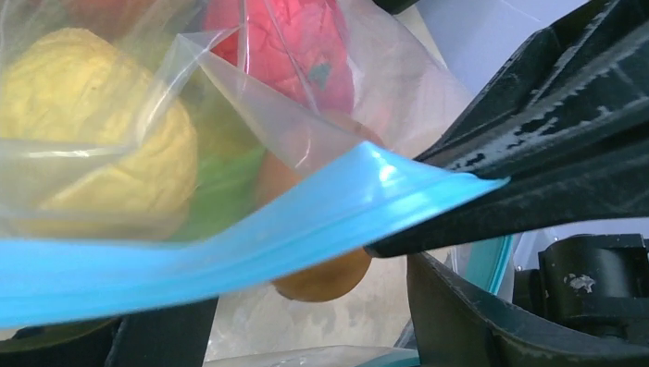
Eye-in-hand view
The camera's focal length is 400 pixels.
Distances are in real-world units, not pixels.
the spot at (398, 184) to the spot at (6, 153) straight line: 18 centimeters
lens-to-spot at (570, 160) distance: 7 centimeters
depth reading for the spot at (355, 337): 29 centimeters
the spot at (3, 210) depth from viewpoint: 17 centimeters
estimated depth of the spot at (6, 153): 17 centimeters
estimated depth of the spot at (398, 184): 6 centimeters
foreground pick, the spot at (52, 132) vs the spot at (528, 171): the spot at (528, 171)
